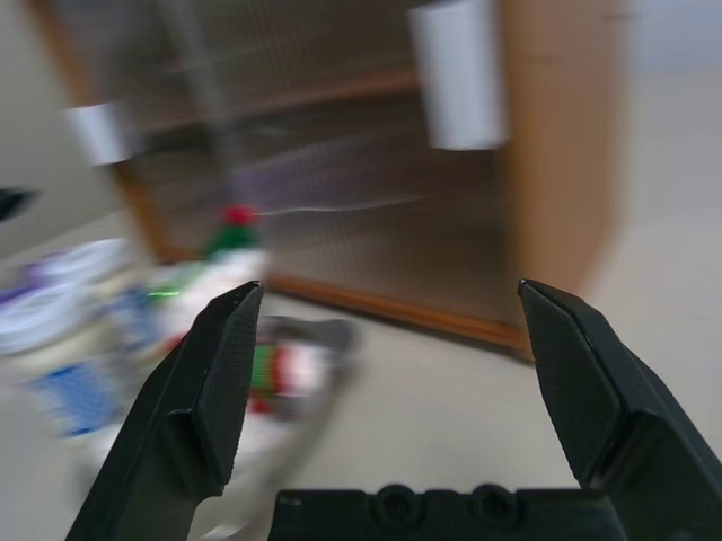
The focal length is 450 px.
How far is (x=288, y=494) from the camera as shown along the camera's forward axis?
0.062m

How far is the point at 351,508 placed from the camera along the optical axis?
0.203 feet

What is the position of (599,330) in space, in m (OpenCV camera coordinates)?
(0.044, 0.011, 0.079)

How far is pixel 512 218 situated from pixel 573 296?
4.98 inches

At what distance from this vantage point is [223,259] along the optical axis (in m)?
0.240

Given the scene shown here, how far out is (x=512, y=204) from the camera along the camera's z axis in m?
0.207

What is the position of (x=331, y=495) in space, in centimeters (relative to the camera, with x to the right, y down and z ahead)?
(-0.3, 3.2, 6.3)

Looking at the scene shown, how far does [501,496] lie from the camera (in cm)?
6.2

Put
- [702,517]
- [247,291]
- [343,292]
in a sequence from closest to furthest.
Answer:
[702,517], [247,291], [343,292]

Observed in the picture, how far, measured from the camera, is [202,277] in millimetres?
231

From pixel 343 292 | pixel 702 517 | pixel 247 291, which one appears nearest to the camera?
pixel 702 517

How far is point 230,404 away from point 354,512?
31 mm

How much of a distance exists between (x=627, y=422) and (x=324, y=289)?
279mm

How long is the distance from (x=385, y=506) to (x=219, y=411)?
31 millimetres

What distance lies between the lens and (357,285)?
31.3cm

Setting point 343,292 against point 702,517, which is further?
point 343,292

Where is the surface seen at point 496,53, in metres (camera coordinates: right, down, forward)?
(0.056, -0.086, 0.173)

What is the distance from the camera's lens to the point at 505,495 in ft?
0.204

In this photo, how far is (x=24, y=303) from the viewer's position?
0.247 meters

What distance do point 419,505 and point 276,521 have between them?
0.020m

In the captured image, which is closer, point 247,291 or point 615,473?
point 615,473

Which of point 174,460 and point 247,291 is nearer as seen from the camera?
point 174,460
